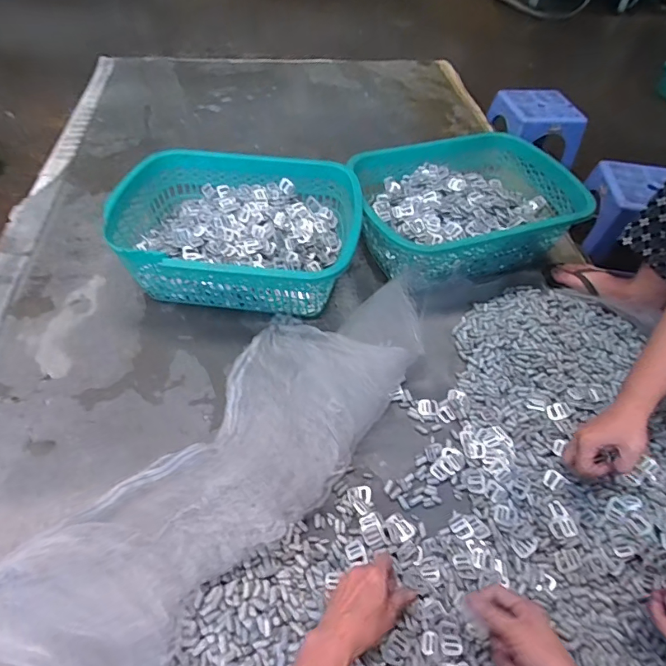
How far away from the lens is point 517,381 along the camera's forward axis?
2.533 ft

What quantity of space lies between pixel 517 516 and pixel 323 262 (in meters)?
0.58

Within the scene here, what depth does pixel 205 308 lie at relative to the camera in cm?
86.3

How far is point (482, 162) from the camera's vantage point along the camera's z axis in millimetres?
1091

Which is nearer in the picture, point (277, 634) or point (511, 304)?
point (277, 634)

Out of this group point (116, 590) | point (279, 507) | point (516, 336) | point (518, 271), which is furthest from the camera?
point (518, 271)

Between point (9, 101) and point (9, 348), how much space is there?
1.39 meters

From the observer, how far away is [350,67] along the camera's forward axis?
66.76 inches

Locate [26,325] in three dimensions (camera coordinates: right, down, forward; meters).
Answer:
(-0.573, -0.014, 0.815)

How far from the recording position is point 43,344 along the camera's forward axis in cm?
78.9

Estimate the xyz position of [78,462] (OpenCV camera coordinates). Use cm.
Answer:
(-38.3, 19.4, 65.5)

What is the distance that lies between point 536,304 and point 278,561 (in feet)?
2.19

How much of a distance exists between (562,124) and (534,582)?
1257mm

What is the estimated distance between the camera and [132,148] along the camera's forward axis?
124.8cm

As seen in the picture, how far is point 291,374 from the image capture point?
705 mm

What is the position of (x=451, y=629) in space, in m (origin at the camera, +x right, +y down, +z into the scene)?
(0.142, 0.354, 0.521)

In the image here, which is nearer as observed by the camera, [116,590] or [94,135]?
[116,590]

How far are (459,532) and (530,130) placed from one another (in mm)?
1204

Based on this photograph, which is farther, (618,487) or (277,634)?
(618,487)

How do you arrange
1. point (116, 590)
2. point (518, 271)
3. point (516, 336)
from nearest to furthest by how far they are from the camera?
point (116, 590) < point (516, 336) < point (518, 271)

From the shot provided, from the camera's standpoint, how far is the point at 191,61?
66.52 inches

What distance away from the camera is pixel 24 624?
455mm

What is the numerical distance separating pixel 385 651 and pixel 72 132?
4.958ft
